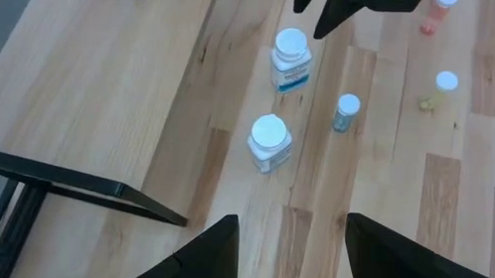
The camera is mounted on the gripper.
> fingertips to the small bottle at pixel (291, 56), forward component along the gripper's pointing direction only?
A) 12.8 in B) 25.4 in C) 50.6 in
A
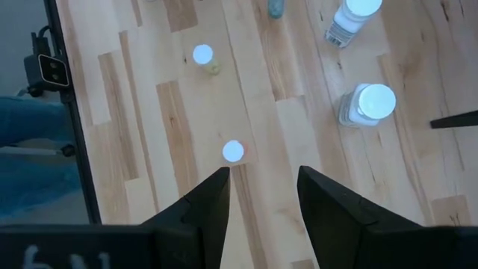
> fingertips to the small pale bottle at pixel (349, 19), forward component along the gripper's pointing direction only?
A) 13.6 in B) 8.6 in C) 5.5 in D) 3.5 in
B
